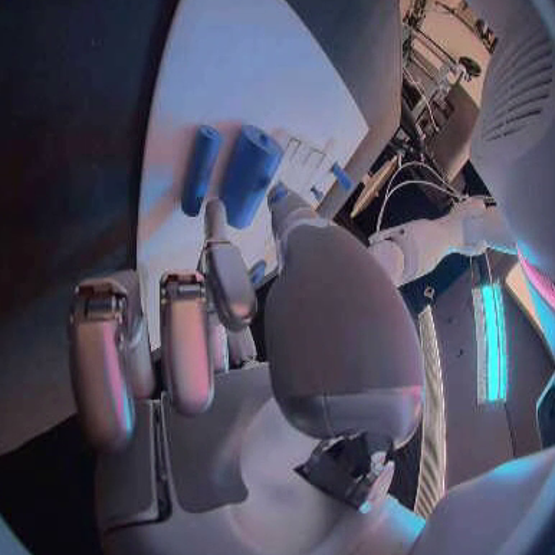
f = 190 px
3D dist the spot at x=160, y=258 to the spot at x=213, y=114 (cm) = 10.6
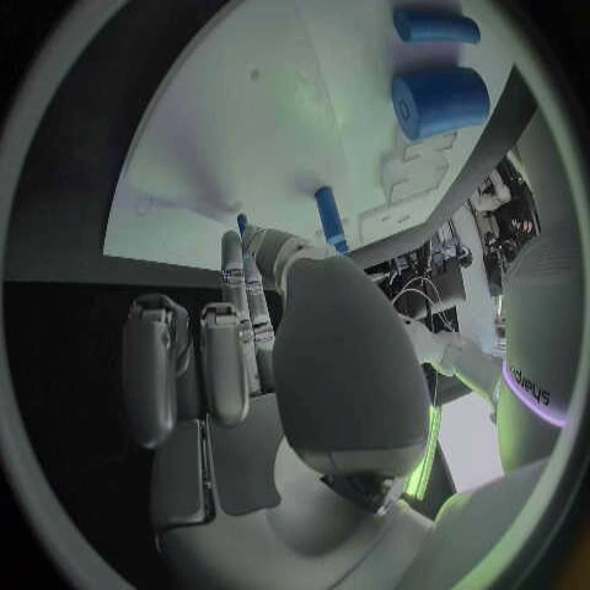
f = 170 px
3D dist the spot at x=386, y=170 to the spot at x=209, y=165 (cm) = 15.7
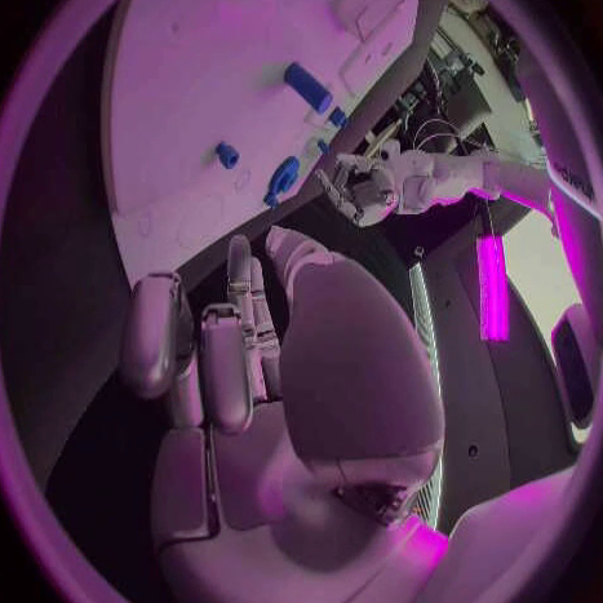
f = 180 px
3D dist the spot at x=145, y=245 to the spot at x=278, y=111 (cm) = 16.3
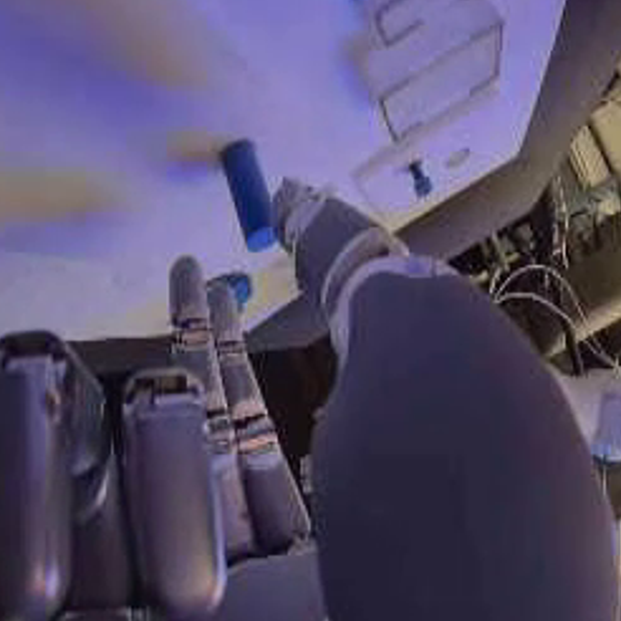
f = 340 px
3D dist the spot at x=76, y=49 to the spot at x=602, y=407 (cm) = 64.2
